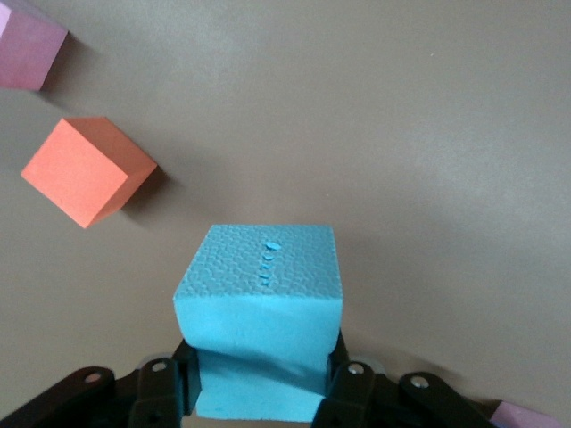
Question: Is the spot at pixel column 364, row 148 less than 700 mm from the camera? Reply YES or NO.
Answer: YES.

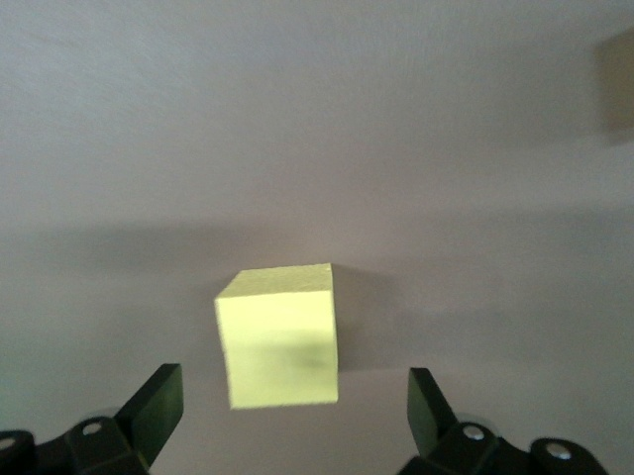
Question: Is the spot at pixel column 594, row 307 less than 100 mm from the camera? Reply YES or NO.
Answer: NO.

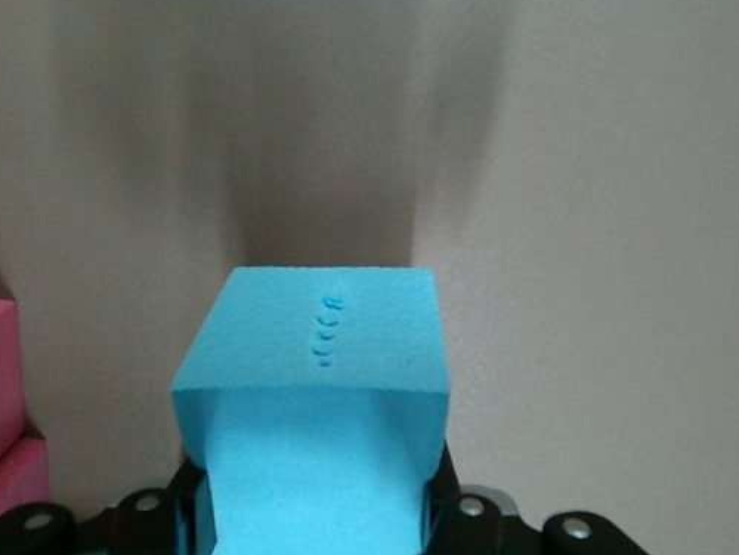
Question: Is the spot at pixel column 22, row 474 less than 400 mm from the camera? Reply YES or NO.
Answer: YES.

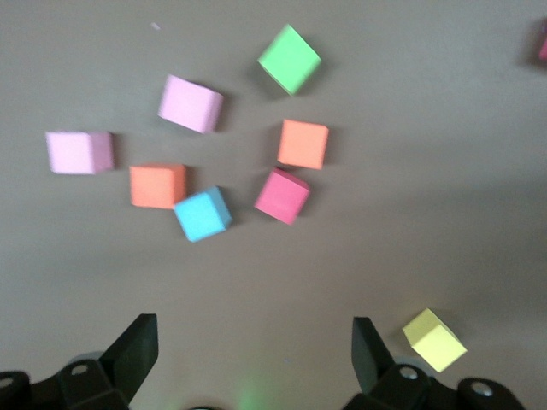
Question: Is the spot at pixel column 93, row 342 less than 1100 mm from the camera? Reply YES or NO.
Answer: YES.

